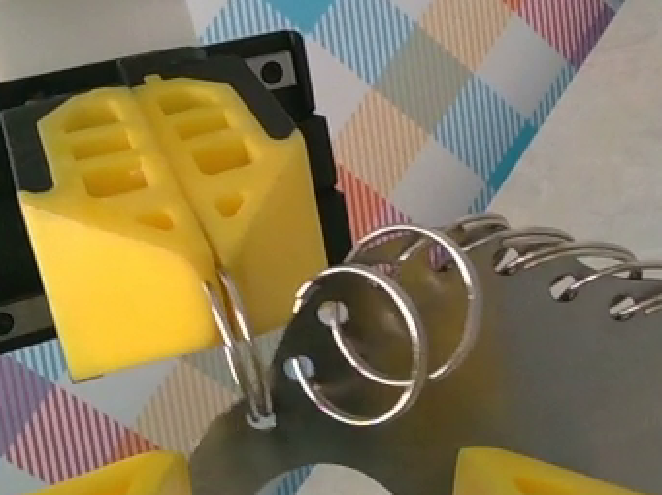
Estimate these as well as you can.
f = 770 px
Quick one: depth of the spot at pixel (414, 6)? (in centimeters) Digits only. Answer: 82.1
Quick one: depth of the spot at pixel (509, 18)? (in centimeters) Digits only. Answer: 85.8
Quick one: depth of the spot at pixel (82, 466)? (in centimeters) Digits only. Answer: 76.6
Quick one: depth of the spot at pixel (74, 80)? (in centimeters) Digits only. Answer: 17.0
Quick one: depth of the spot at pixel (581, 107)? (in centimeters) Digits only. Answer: 76.4
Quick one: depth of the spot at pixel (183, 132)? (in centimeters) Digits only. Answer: 14.1
